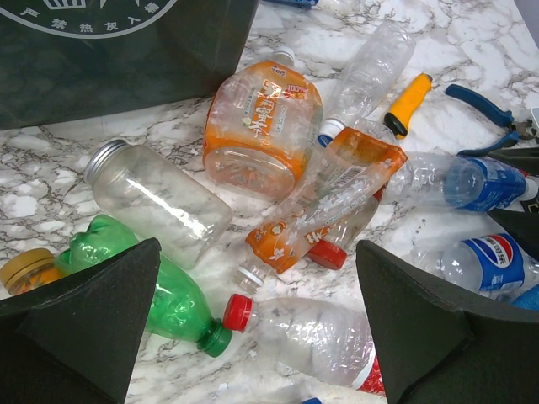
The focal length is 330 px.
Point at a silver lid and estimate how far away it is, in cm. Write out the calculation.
Position in the image: (103, 157)
Endpoints: (83, 178), (121, 139)
Size in the image = sqrt((121 - 83)^2 + (178 - 139)^2) = 54 px
Real size: about 4.6 cm
Distance = focal length * real size / size in the image = 330 * 4.6 / 54 = 28.1 cm
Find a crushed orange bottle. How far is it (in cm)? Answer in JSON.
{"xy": [328, 198], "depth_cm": 30.8}
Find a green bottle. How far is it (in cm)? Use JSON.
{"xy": [168, 295], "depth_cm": 27.5}
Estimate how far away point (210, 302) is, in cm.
32.9
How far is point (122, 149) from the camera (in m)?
0.29
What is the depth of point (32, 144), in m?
0.33
